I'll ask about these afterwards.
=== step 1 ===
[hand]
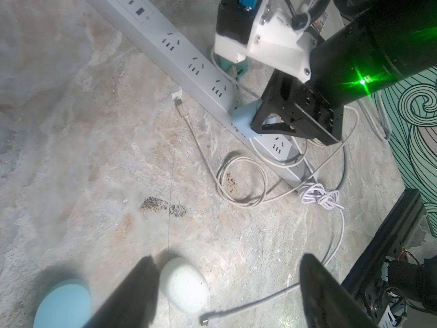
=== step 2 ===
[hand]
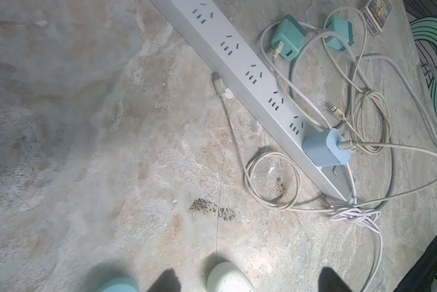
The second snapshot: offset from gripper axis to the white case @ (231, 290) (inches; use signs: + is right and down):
-0.7, 5.4
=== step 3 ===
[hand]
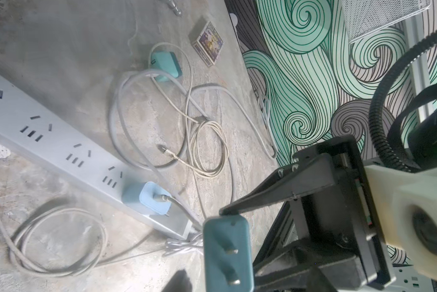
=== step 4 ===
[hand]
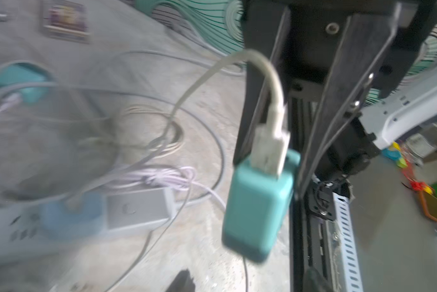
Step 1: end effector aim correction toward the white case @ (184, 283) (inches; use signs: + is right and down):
-1.9, 6.2
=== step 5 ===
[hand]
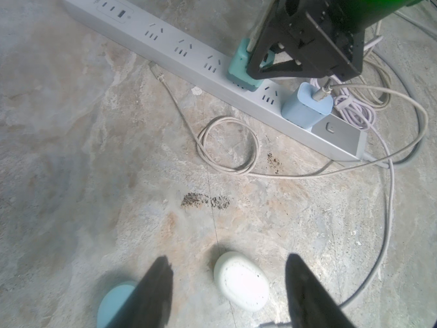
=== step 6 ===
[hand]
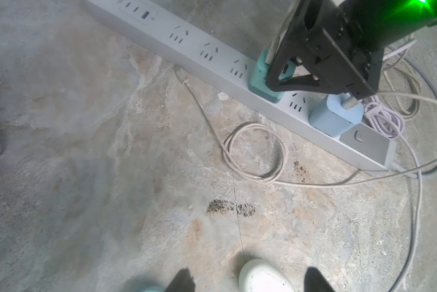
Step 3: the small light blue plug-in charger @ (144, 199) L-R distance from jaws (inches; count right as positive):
-4.8
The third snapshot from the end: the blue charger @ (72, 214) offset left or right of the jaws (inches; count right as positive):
-6.4
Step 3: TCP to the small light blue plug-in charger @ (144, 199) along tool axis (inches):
5.7
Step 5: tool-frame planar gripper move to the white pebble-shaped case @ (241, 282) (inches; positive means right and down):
0.5, 4.9
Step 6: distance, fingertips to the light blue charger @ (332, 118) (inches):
7.7
